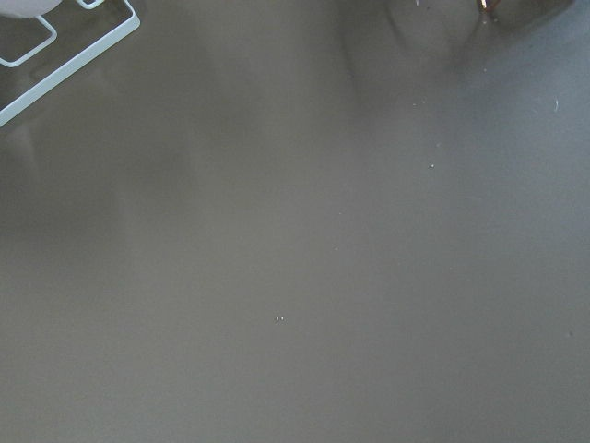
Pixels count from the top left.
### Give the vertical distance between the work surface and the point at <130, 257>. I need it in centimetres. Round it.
0 cm

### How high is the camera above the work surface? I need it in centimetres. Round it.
34 cm

